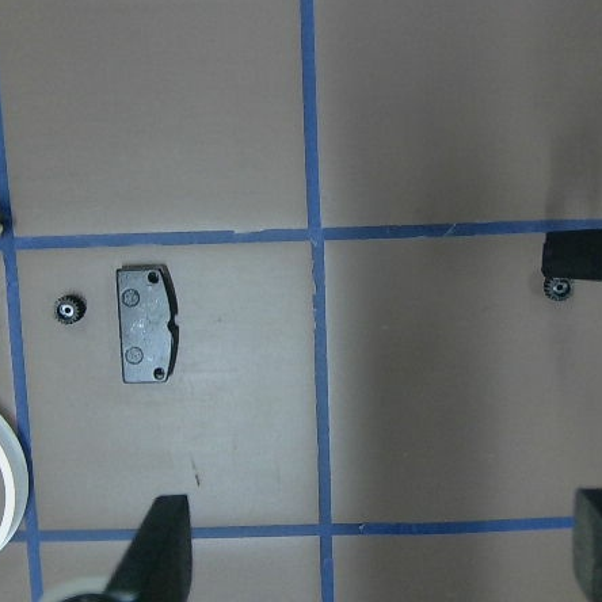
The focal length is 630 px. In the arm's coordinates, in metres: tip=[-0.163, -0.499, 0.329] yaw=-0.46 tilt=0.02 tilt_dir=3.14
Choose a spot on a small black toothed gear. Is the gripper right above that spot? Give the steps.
Small black toothed gear: pixel (71, 307)
Spot straight below the gripper: (351, 304)
Offset right in the picture ≈ -0.216 m
Offset up in the picture ≈ 0.003 m
Picture right, in the arm's axes = (cos(yaw), sin(yaw)) = (cos(-0.46), sin(-0.46)) = (0.896, -0.444)
Picture up, in the arm's axes = (-sin(yaw), cos(yaw)) = (0.444, 0.896)
Move = offset right * picture right + offset up * picture up = -0.216 * (0.896, -0.444) + 0.003 * (0.444, 0.896) = (-0.192, 0.099) m
Goal = tip + move = (-0.163, -0.499) + (-0.192, 0.099) = (-0.355, -0.400) m
Distance to move = sqrt((-0.192)^2 + 0.099^2) = 0.216 m
Lined up (within 0.02 m)? 0.216 >= 0.02, so no
